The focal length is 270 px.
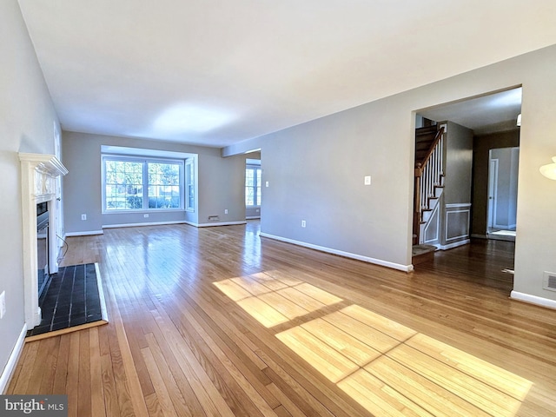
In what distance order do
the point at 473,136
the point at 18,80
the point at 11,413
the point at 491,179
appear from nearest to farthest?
the point at 11,413
the point at 18,80
the point at 473,136
the point at 491,179

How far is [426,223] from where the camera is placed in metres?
4.99

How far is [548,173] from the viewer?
2.44 m

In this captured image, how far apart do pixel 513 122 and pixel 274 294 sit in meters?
5.66

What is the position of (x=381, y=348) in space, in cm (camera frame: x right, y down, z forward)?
(70, 95, 180)

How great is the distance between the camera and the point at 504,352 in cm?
175

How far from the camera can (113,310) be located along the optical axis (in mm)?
2377

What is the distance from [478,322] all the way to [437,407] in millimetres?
1195

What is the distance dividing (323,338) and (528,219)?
7.67 ft

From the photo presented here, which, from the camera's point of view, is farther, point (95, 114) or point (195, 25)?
point (95, 114)

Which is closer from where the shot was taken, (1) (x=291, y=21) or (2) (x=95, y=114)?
(1) (x=291, y=21)

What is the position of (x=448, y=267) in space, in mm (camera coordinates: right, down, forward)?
(2476, 851, 3859)

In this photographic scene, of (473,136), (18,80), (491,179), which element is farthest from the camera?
(491,179)

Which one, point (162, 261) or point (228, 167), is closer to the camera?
point (162, 261)

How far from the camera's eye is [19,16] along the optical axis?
1968mm

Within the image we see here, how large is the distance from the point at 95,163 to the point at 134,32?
205 inches

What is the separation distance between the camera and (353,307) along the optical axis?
2434mm

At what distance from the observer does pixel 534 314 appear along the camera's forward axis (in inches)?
91.2

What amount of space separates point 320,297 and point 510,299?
187 centimetres

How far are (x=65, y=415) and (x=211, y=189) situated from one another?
281 inches

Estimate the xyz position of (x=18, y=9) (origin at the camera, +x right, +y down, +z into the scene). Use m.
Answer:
(-1.88, -1.45, 1.93)

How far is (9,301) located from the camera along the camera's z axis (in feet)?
5.28

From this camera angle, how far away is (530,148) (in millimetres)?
2551
